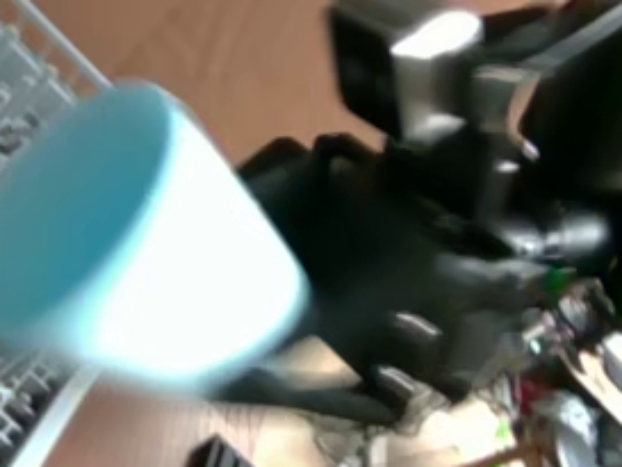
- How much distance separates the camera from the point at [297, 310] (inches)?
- 7.9 inches.
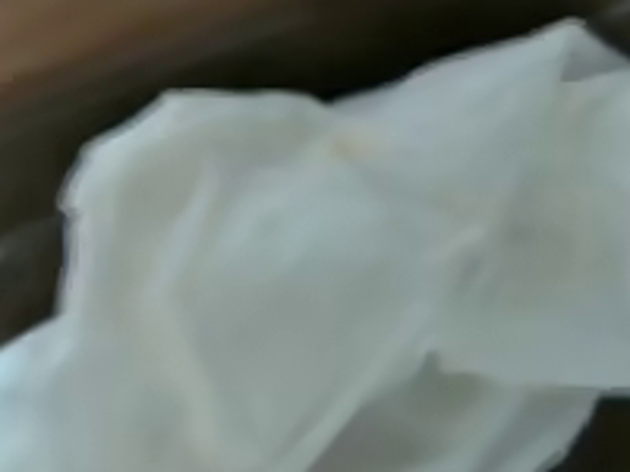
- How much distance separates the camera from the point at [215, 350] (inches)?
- 4.9 inches.
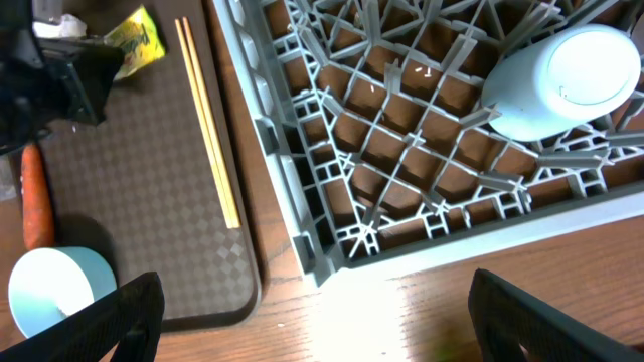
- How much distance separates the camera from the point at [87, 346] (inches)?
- 2.5 inches.
